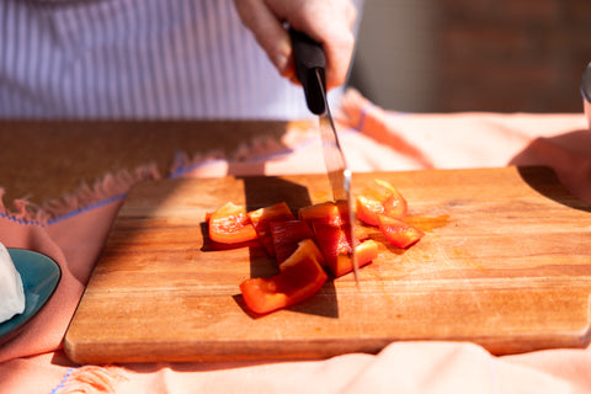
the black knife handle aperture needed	3 cm
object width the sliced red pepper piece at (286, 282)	3 cm
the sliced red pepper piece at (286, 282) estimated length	6 cm
